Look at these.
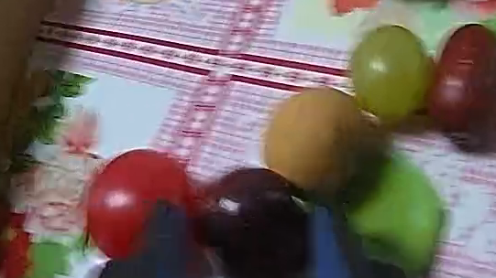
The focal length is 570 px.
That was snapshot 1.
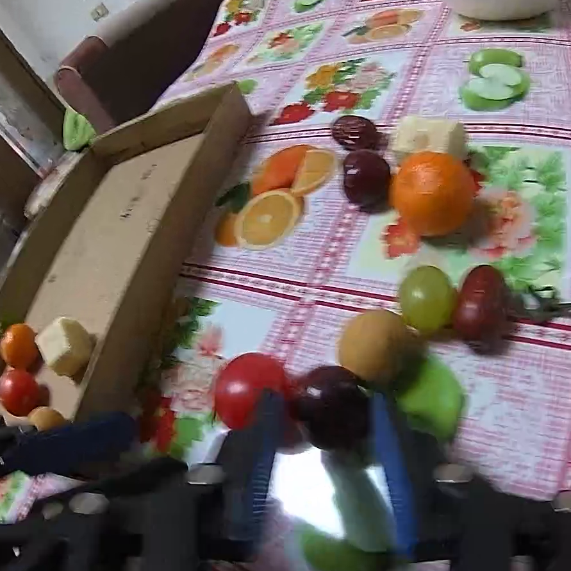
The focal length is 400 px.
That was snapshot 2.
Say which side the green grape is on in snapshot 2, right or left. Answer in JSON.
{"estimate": "right"}
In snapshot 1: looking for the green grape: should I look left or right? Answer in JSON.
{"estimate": "right"}
